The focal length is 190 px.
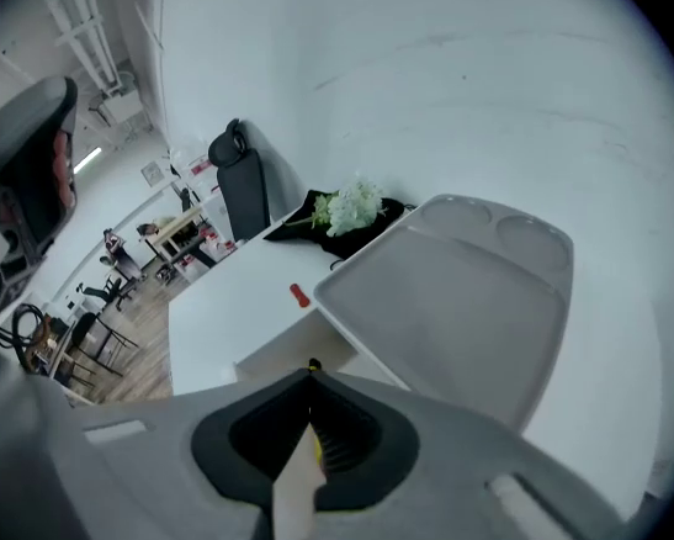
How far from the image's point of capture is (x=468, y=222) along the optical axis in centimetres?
20.1

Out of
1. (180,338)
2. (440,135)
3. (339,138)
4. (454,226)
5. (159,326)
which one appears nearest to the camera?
(454,226)

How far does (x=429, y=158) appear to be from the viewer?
0.303 metres

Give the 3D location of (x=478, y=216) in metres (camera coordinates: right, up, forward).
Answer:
(0.177, 0.066, 0.202)

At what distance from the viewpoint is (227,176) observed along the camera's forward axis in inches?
32.19

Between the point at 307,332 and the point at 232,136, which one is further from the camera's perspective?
the point at 232,136

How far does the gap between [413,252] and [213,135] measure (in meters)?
1.392

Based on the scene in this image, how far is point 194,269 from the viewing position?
4.878ft

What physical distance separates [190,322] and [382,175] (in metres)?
0.555

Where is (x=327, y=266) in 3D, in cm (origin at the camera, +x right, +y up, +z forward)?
(-1.9, 0.6, 36.3)

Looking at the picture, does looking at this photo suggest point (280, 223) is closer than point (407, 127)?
No

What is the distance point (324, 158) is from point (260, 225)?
45.3 centimetres

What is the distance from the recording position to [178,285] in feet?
8.140

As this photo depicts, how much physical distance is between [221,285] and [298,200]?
1.533ft

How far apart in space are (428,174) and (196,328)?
568 mm

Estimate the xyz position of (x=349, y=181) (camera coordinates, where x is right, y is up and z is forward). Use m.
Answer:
(0.037, 0.238, 0.479)

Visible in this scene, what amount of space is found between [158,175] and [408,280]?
6.125 meters

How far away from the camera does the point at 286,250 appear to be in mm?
440

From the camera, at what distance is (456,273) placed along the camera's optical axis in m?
0.161

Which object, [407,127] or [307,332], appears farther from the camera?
[407,127]

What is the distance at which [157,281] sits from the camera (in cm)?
284.5

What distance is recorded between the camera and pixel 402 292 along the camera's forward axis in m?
0.164

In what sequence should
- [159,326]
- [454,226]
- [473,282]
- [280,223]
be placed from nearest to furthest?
1. [473,282]
2. [454,226]
3. [280,223]
4. [159,326]
